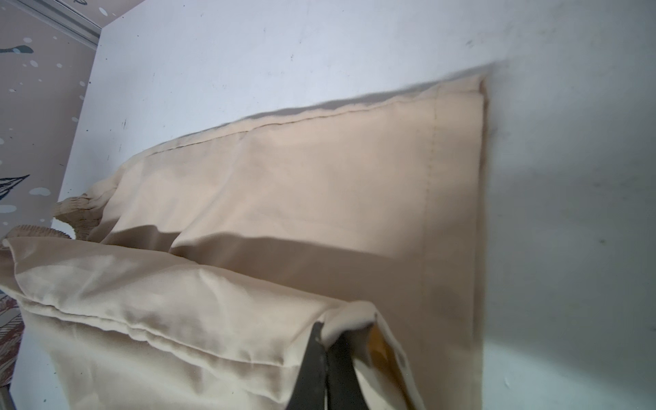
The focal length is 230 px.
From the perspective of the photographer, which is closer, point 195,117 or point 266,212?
point 266,212

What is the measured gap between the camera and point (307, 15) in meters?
0.203

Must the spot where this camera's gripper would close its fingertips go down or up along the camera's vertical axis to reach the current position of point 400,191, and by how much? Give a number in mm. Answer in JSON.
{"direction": "up", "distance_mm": 55}

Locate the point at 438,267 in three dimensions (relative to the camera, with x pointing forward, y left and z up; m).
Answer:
(0.123, -0.059, -0.033)

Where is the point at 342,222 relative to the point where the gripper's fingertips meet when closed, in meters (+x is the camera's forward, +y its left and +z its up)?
(0.049, -0.011, 0.038)

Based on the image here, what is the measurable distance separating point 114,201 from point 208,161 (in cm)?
19.6

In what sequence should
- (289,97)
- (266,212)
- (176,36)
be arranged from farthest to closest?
(176,36) → (289,97) → (266,212)

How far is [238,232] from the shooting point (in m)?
0.178

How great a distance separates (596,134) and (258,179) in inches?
7.52

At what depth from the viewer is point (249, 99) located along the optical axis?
0.221 metres

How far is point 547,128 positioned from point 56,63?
32.46 inches

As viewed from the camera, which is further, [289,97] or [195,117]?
[195,117]

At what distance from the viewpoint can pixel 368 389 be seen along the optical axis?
0.083 metres

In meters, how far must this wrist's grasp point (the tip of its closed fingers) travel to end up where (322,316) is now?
0.026

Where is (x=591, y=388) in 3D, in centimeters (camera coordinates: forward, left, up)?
(9.5, -11.0, -7.3)

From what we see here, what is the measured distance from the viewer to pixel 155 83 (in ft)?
1.084

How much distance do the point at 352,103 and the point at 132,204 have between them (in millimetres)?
265

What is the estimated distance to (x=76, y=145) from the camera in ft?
1.522

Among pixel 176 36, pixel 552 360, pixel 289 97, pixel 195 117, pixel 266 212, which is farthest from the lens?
pixel 176 36

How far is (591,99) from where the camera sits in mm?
107

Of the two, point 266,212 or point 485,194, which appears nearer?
point 485,194

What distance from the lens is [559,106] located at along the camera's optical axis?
112mm

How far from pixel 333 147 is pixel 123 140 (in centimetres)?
37.6

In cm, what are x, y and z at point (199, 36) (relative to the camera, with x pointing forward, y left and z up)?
(29.0, 16.1, 19.4)

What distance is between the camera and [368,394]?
0.273 ft

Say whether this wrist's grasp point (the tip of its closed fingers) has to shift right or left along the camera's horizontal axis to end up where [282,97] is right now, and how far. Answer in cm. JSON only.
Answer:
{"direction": "left", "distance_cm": 3.8}

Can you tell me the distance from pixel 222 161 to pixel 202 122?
8.1 cm
